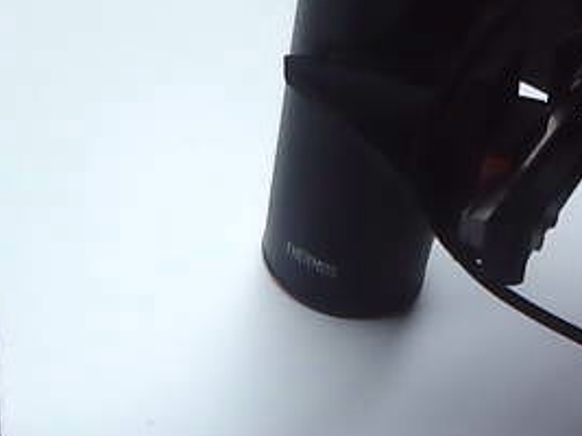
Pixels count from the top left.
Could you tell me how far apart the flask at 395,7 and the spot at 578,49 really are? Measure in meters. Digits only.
0.052

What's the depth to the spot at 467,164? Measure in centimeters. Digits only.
28.5

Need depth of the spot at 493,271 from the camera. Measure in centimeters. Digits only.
28.2

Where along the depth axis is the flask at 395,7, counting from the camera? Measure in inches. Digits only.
11.5

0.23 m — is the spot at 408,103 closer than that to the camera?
No

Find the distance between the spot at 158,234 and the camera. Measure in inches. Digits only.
16.0

